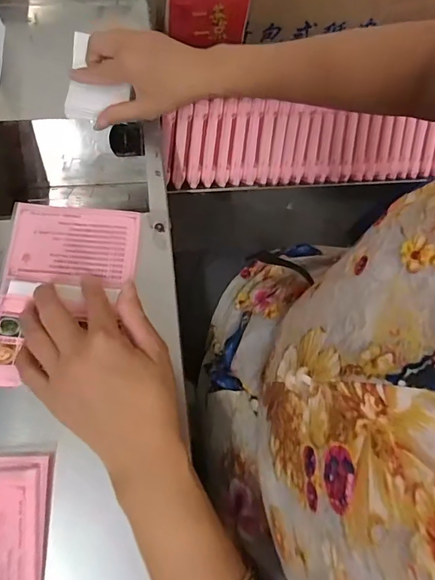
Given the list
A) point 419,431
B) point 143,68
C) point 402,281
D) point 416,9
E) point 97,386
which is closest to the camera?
point 419,431

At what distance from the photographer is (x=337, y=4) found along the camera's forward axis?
0.600 metres

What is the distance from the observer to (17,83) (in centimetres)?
47.5

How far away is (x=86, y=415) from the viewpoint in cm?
30.0

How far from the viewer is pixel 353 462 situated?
225 mm

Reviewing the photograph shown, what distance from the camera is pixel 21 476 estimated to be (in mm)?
313

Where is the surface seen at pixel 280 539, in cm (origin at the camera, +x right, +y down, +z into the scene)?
(3.5, 15.1, 31.0)

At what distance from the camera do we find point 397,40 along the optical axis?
0.352 m

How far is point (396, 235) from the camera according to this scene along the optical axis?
247 millimetres

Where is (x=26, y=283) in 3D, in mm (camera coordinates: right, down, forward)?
(-169, -9, 352)

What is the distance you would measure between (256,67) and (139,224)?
0.188 m

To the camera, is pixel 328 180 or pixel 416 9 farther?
pixel 416 9

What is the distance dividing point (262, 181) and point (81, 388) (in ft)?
1.162

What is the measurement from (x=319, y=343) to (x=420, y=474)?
0.093 m

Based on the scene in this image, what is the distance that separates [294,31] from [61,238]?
54.7cm

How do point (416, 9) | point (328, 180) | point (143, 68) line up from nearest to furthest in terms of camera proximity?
point (143, 68) → point (328, 180) → point (416, 9)

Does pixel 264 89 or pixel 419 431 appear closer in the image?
pixel 419 431

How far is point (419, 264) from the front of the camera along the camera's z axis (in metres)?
0.226

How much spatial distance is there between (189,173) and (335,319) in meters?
0.314

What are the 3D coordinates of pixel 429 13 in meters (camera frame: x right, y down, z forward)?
(0.344, -0.455, 0.642)

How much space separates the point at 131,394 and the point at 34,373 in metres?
0.076

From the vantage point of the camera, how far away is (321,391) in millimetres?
256
